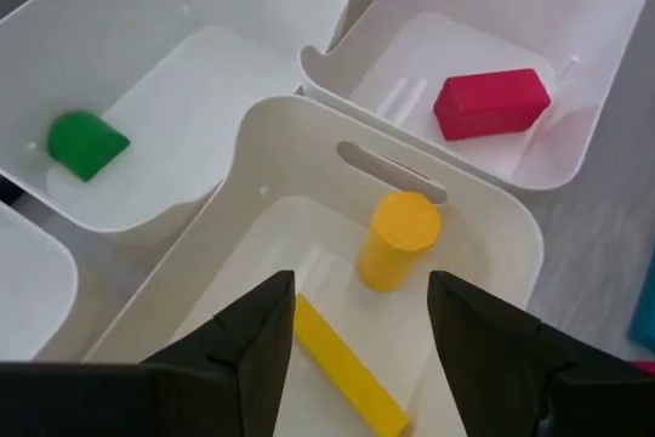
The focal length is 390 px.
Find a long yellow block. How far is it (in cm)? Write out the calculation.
Location: (340, 363)
Edges: (331, 380), (357, 358)
Span in pixels = √((357 − 331)² + (380 − 358)²) = 34 px
True span ≈ 1.6 cm
Depth = focal length × true span / span in pixels = 390 × 1.6 / 34 = 18.4 cm
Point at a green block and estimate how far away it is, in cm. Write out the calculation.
Location: (86, 143)
Edges: (66, 167), (101, 119)
Span in pixels = √((101 − 66)² + (167 − 119)²) = 59 px
True span ≈ 3.7 cm
Depth = focal length × true span / span in pixels = 390 × 3.7 / 59 = 24.5 cm
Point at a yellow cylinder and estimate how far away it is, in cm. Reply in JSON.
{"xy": [399, 238], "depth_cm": 17.0}
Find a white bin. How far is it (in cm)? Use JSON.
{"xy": [323, 115], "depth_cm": 17.9}
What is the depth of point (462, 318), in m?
0.082
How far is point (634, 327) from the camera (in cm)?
21.4
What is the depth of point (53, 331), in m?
0.134
